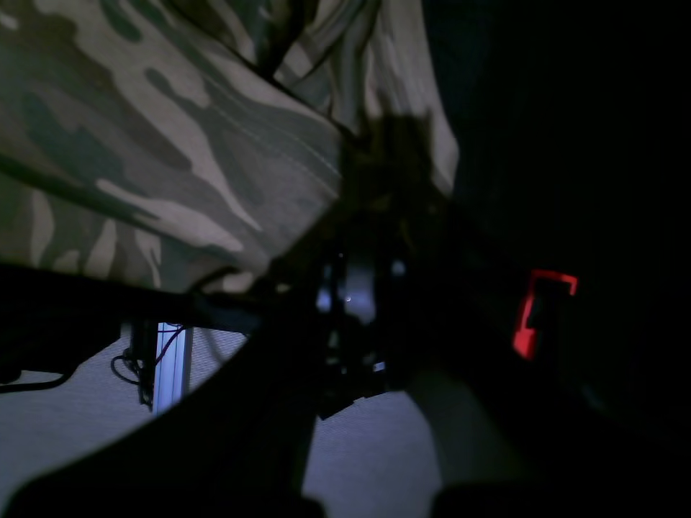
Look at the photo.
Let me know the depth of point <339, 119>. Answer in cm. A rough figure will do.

20

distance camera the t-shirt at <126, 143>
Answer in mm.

189

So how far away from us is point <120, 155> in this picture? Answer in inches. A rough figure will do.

7

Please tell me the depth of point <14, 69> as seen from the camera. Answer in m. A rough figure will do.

0.18

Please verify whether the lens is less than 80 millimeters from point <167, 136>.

no

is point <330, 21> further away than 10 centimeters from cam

yes

